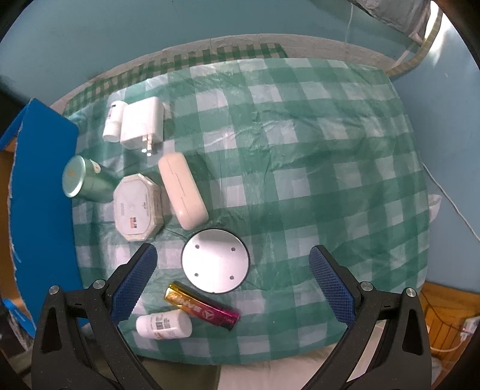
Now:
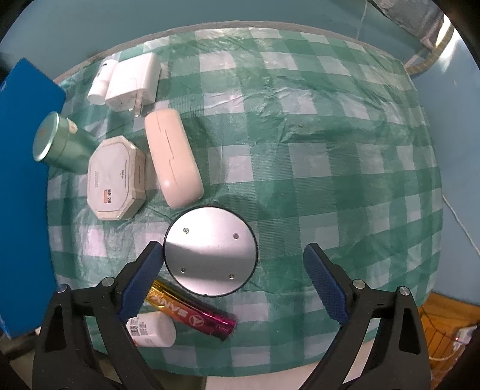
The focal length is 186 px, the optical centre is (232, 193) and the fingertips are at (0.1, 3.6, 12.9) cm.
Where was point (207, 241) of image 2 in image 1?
[213, 253]
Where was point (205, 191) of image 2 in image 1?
[209, 216]
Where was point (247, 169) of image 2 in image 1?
[241, 196]
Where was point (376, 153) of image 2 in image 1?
[354, 169]
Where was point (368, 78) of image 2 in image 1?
[349, 96]
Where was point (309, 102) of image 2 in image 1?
[291, 132]
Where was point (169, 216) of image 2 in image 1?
[183, 235]
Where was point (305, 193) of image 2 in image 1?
[288, 211]
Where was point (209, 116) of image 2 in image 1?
[209, 153]
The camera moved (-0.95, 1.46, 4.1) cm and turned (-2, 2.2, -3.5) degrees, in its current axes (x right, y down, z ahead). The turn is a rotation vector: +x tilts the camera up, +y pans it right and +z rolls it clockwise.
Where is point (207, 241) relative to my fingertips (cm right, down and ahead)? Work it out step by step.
Match in image 1: (213, 253)
Lens distortion: small
Without the rotation = (213, 253) rotated by (2, -2.2, 3.5) degrees = (203, 245)
Parallax in x = 203 - 207 = -4 px, too small to triangulate
Depth by eye ≈ 10.7 cm
Right of the camera = (x - centre x) * depth / focal length = (207 - 232) * 10.7 / 186 = -1.4 cm
Down from the camera = (y - centre y) * depth / focal length = (241 - 193) * 10.7 / 186 = 2.8 cm
From the fingertips = (right, down, depth) - fingertips = (-1.4, 2.8, 10.7) - (0.1, 3.6, 12.9) = (-1.5, -0.8, -2.2) cm
If I closed now, would that point be between the fingertips? maybe
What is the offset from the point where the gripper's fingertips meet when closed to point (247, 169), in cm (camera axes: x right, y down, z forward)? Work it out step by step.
Match in image 1: (241, 196)
Lens distortion: small
Without the rotation = (241, 196) rotated by (2, -2.2, 3.5) degrees = (234, 190)
Parallax in y = 190 - 169 = 21 px
Pixels from centre = 190 - 193 = -3 px
Depth = (focal length * move down - pixels from centre * move ahead) / parallax = (186 * 1.46 - (-3) * 4.1) / 21 = (271.56 - (-12.3)) / 21 = 283.86 / 21 = 13.5 cm
Right of the camera = (x - centre x) * depth / focal length = (247 - 232) * 13.5 / 186 = 1.1 cm
Down from the camera = (y - centre y) * depth / focal length = (169 - 193) * 13.5 / 186 = -1.7 cm
From the fingertips = (right, down, depth) - fingertips = (1.1, -1.7, 13.5) - (0.1, 3.6, 12.9) = (1.0, -5.3, 0.6) cm
If I closed now, would that point be between the fingertips? no
